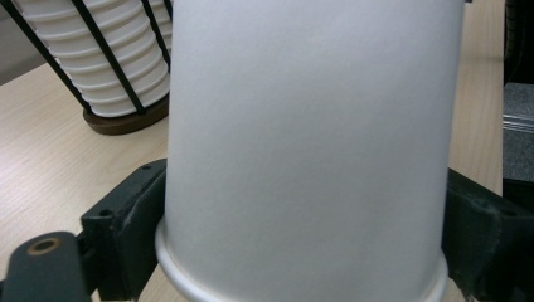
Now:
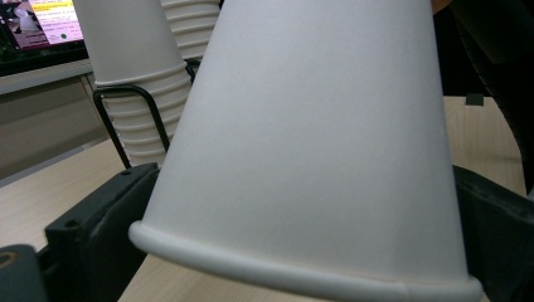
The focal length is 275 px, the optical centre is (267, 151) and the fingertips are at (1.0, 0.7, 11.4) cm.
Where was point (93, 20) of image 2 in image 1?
out of view
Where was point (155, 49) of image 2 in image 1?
out of view
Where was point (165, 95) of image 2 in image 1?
[106, 11]
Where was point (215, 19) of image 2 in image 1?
out of view
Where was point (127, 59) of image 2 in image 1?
out of view
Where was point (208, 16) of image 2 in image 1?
out of view
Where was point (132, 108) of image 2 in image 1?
[68, 29]
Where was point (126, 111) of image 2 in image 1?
[61, 33]
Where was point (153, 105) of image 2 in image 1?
[93, 25]
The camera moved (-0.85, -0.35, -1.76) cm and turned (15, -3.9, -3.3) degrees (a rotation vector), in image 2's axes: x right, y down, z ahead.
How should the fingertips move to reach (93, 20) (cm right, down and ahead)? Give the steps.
In image 1: out of view, so can't triangulate
Depth ~ 22.3 cm
Right of the camera ~ -14.3 cm
Down from the camera ~ -10.8 cm
Offset = (right, down, depth) - fingertips = (-14.3, -10.8, 22.3) - (1.0, 0.7, 11.4) = (-15.3, -11.5, 10.9) cm
Would the fingertips close on that exact spot? no
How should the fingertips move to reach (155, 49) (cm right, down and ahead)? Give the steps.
In image 1: out of view, so can't triangulate
Depth ~ 24.1 cm
Right of the camera = (x - centre x) * depth / focal length = (155 - 267) * 24.1 / 275 = -9.8 cm
Down from the camera = (y - centre y) * depth / focal length = (49 - 151) * 24.1 / 275 = -8.9 cm
Offset = (right, down, depth) - fingertips = (-9.8, -8.9, 24.1) - (1.0, 0.7, 11.4) = (-10.8, -9.6, 12.7) cm
Would the fingertips close on that exact spot? no
